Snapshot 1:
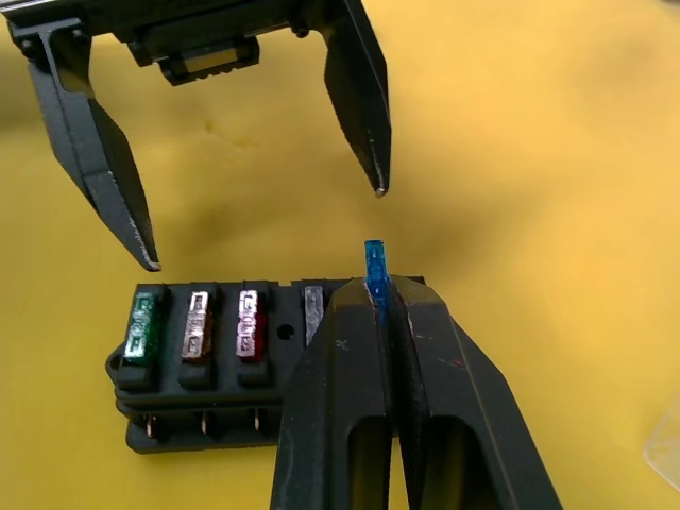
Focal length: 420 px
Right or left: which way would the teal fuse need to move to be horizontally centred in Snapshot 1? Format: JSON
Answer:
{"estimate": "right"}
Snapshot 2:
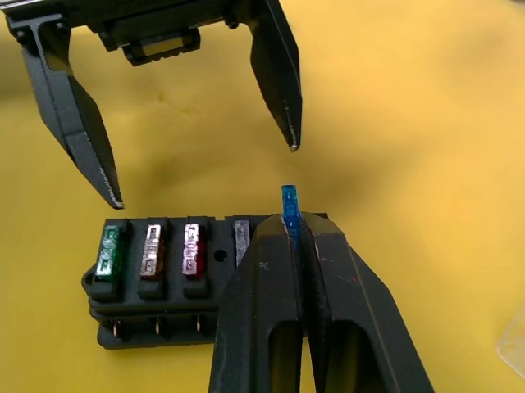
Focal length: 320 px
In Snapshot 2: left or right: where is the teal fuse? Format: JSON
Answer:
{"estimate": "left"}
